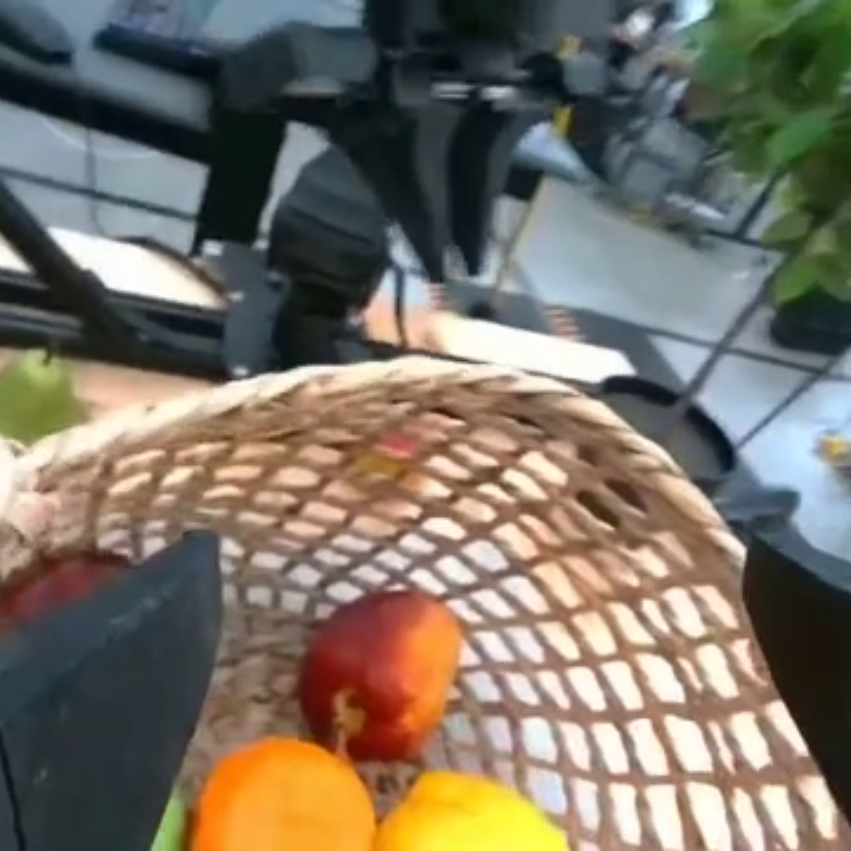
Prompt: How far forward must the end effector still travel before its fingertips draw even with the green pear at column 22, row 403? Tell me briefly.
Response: Still 279 mm.

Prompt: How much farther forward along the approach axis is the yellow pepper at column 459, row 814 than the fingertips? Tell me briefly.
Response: Roughly 137 mm ahead of the tips.

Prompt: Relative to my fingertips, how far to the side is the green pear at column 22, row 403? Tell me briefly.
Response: Approximately 220 mm left.

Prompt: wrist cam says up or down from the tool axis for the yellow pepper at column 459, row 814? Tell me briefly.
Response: Down in the wrist-cam view.

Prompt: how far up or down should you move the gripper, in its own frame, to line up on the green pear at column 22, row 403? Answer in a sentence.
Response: Go 70 mm down.

